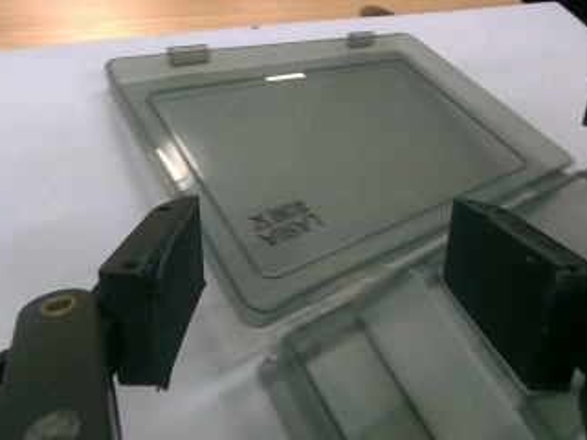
Prompt: Is it the case that the surface at (x=112, y=323) is closer to the camera than the lid at (x=336, y=138)? Return a boolean.
Response: True

Prompt: Which one is more distant from the lens: the surface at (x=501, y=48) or the surface at (x=409, y=35)?
Response: The surface at (x=501, y=48).

Prompt: Ranking the surface at (x=439, y=352) and the surface at (x=158, y=189) by distance from the camera, which comes out farther?
Response: The surface at (x=158, y=189).

Prompt: Tell me how far into the scene the surface at (x=285, y=261) sits, measured from the camera. (Unit: metres)
Response: 0.162 m.

Prompt: Need depth of the surface at (x=228, y=132) from the camera. (Unit: metres)
Response: 0.190 m.

Prompt: how far the surface at (x=228, y=132) from the lid at (x=336, y=138)
(Unit: metres)
Response: 0.059 m.

Prompt: Quick check: how far is the surface at (x=285, y=261) from the surface at (x=112, y=323) (metres)?
Response: 0.104 m.

